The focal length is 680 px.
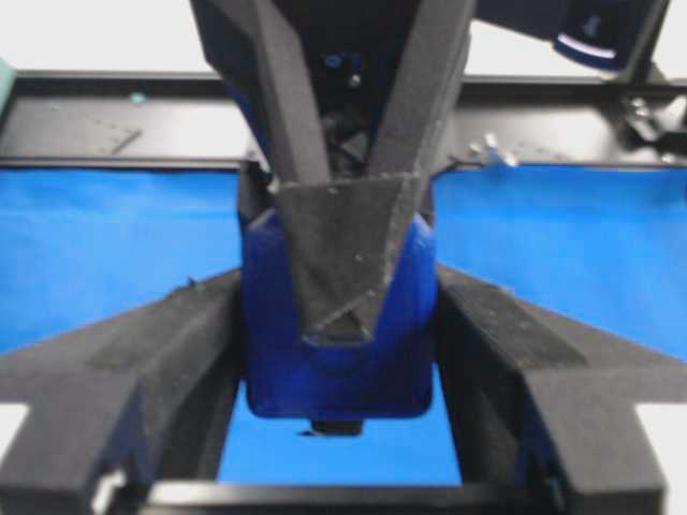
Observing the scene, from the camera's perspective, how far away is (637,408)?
86 mm

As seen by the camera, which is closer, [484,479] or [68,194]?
[484,479]

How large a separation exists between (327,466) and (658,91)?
574 mm

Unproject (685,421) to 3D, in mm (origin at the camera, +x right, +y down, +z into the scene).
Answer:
(44, 21, 84)

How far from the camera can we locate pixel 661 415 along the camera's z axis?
0.09 m

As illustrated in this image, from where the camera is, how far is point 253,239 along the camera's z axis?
13.2cm

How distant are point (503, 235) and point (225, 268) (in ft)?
0.78

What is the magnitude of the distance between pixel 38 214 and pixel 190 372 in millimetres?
552

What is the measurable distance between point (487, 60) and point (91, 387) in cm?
79.1

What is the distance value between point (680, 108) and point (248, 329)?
2.402 ft

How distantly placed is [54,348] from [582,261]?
527mm

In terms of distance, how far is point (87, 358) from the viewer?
0.319ft

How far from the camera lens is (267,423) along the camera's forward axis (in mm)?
458

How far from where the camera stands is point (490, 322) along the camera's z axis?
114 mm

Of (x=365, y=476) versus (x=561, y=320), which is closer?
(x=561, y=320)

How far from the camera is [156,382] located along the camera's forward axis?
0.10 m

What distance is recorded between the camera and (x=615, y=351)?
98 millimetres

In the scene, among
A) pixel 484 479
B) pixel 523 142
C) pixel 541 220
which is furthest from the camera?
pixel 523 142

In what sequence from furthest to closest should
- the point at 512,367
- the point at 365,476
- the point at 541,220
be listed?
the point at 541,220 > the point at 365,476 > the point at 512,367

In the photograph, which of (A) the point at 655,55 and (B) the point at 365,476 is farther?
(A) the point at 655,55

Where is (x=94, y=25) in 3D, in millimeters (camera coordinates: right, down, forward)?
(-309, -298, 889)

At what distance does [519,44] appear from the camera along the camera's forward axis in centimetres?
84.0

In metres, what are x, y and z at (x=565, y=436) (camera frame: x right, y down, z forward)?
(0.029, 0.022, 0.083)
